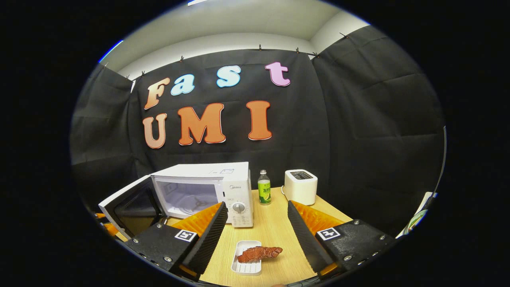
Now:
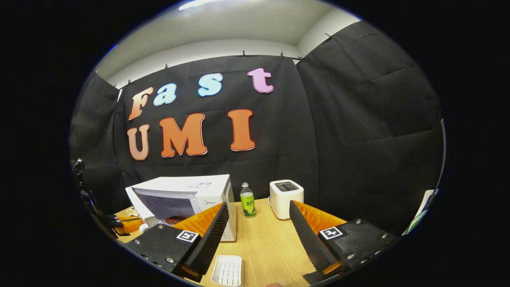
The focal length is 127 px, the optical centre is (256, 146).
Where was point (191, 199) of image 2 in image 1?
[216, 184]
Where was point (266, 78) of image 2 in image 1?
[283, 72]
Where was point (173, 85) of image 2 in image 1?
[191, 76]
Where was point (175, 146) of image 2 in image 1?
[193, 134]
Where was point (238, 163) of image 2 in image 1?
[255, 152]
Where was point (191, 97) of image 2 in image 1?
[209, 88]
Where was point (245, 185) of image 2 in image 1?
[263, 172]
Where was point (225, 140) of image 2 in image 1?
[243, 129]
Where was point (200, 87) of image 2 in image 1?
[218, 78]
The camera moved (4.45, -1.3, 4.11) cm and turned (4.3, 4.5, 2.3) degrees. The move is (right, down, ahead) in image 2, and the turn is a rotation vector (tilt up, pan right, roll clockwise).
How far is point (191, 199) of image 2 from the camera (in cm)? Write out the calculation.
Same point in image 1: (216, 184)
Lens distortion: too large to triangulate
Depth by eye ~ 31.6 cm
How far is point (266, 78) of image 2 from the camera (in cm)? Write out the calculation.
Same point in image 1: (283, 72)
Lens distortion: too large to triangulate
Depth by eye ~ 88.5 cm
